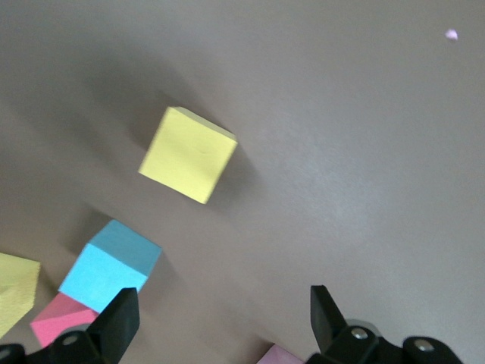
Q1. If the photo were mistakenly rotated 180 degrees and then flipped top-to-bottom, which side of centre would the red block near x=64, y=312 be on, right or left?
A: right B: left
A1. A

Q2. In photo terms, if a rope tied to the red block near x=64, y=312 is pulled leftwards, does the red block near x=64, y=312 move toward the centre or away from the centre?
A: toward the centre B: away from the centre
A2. B

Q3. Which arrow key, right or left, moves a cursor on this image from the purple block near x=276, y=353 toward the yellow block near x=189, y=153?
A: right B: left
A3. B

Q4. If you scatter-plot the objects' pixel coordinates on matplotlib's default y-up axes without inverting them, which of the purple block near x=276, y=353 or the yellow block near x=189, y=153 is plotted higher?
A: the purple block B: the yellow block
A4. A

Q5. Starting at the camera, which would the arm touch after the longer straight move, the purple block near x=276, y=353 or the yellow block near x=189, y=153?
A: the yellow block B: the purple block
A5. B

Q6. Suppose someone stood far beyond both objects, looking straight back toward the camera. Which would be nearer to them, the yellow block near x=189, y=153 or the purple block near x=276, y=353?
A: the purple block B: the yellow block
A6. A

